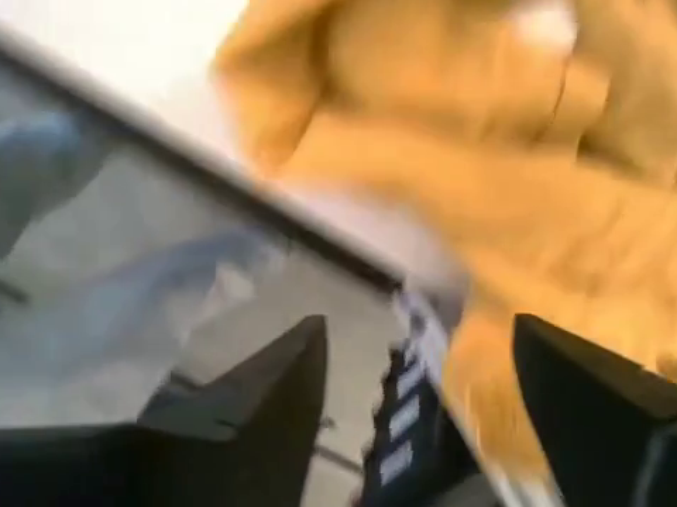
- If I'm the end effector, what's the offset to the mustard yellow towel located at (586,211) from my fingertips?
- Right: 6.5 cm, then up: 1.2 cm, then forward: 6.7 cm.
